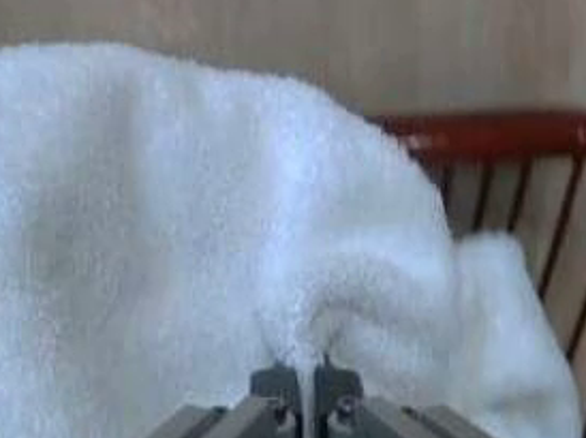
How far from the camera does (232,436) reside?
152 mm

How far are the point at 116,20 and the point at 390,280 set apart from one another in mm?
123

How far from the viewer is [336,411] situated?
17.4 centimetres

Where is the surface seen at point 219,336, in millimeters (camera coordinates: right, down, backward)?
(-21, 25, -197)

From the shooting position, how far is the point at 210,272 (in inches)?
7.87

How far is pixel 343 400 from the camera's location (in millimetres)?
176

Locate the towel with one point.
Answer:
(71,278)

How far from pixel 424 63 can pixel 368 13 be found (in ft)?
0.102

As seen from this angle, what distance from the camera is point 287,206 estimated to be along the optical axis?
199 mm

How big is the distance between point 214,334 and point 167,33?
96mm

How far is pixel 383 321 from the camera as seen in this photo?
0.655 feet

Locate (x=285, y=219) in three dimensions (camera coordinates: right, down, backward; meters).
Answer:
(-0.002, 0.000, -0.199)

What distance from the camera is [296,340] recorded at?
0.191 metres

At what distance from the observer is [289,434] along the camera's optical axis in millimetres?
170
